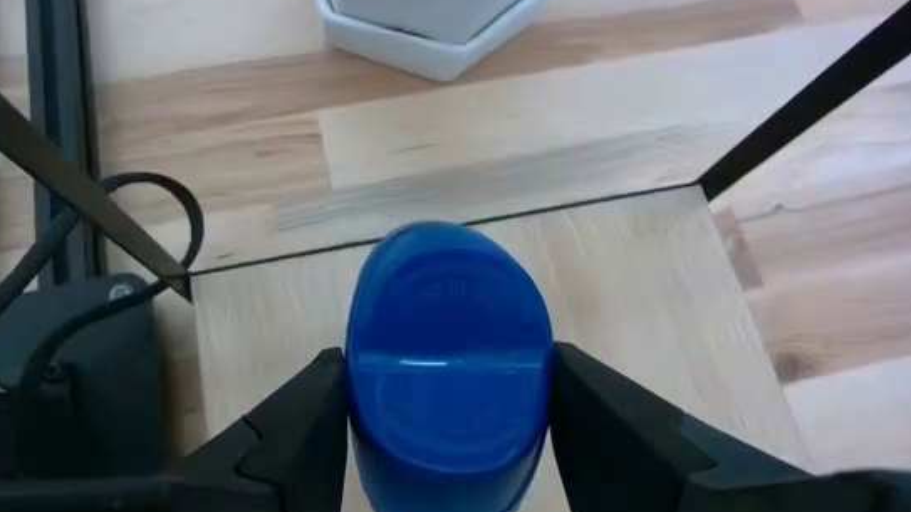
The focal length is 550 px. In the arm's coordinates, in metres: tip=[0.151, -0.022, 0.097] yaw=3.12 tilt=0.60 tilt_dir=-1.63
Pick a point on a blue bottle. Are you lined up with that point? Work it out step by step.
Blue bottle: pixel (450, 339)
Where the gripper would land if lowered straight down: (441, 375)
Gap right in the image ~ 0.001 m
Gap up in the image ~ 0.006 m
Image right, in the arm's axes = (cos(yaw), sin(yaw)) = (cos(3.12), sin(3.12)) = (-1.000, 0.022)
Image up, in the arm's axes = (-sin(yaw), cos(yaw)) = (-0.022, -1.000)
Move = gap right * image right + gap up * image up = 0.001 * (-1.000, 0.022) + 0.006 * (-0.022, -1.000) = (-0.001, -0.006) m
Target = tip + move = (0.151, -0.022) + (-0.001, -0.006) = (0.150, -0.028) m
Length of the move = sqrt((-0.001)**2 + (-0.006)**2) = 0.006 m
Lined up (within 0.02 m)? 0.006 < 0.02, so yes
